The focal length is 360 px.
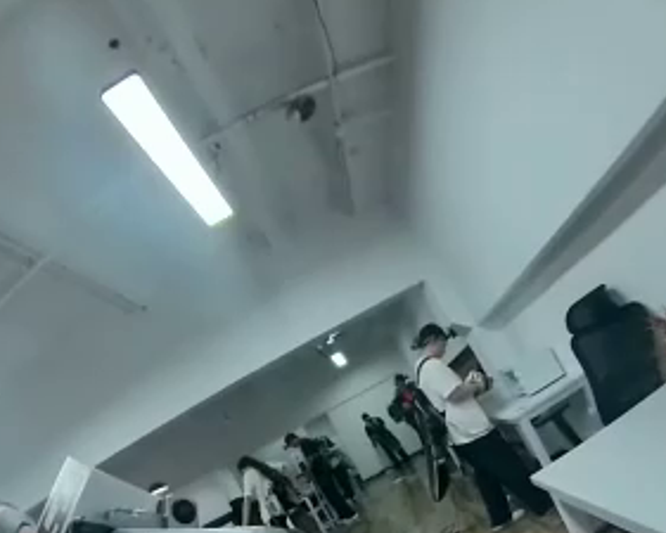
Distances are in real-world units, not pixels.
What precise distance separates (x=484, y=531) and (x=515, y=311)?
1733 mm

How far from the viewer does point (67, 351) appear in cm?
360.9

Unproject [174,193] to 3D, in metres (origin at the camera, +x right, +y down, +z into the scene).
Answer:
(-1.232, -0.611, 2.844)

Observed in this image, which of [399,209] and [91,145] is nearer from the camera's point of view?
[91,145]

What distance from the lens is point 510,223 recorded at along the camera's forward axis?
1.94m

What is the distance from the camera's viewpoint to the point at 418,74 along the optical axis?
85.90 inches

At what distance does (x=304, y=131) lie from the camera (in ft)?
9.21

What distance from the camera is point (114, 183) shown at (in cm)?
251.7

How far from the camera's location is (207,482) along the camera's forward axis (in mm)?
4214

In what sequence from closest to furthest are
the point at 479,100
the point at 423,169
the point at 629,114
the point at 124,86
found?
the point at 629,114, the point at 124,86, the point at 479,100, the point at 423,169

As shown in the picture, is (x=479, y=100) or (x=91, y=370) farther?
(x=91, y=370)

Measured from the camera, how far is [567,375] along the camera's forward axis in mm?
2042

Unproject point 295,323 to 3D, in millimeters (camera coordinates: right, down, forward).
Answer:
(-367, 528, 3414)

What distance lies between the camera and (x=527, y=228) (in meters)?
1.80

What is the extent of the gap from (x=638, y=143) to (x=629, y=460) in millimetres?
1086

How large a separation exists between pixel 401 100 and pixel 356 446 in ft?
13.18

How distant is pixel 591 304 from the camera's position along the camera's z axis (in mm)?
1530

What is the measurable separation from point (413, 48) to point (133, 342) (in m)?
3.58

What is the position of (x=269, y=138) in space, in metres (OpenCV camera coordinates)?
(-0.466, -0.940, 2.709)

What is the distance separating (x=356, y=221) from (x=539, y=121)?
2.46 m

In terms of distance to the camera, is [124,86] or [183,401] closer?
[124,86]

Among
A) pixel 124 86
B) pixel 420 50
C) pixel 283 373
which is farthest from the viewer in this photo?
pixel 283 373

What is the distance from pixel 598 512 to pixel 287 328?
3.10 meters
